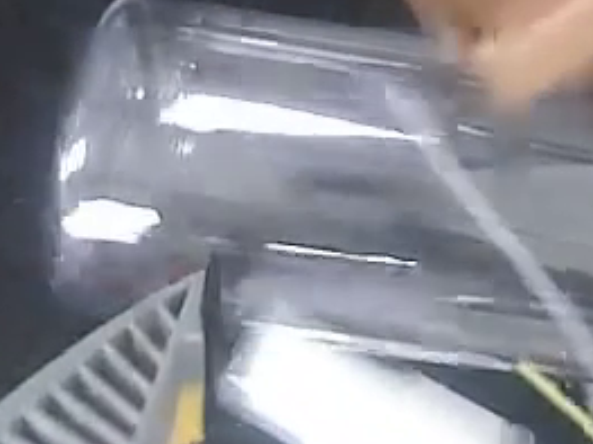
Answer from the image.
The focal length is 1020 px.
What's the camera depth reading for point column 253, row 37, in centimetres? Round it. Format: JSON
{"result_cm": 14}
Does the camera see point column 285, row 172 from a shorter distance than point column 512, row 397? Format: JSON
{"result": true}
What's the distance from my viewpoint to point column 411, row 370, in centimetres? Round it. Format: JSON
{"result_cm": 16}
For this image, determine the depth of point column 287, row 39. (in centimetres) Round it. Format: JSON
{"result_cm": 14}
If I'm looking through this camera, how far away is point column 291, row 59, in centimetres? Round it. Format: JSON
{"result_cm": 14}
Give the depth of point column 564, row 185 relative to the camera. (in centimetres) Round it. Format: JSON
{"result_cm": 14}
